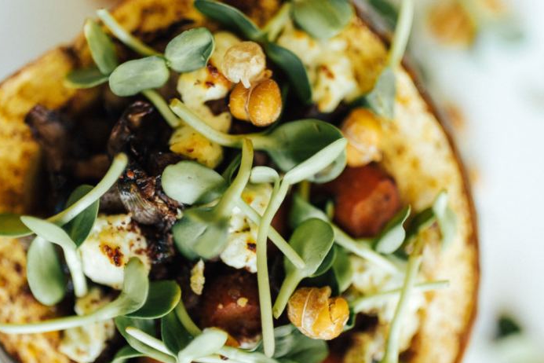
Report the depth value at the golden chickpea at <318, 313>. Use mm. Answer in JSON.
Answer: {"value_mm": 117}
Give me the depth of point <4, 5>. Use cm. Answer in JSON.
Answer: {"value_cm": 16.3}
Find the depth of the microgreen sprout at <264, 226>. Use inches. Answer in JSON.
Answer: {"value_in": 4.4}
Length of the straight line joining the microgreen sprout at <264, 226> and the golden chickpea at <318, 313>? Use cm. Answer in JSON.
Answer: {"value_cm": 1.7}
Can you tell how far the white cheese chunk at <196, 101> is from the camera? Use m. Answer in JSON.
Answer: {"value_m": 0.125}
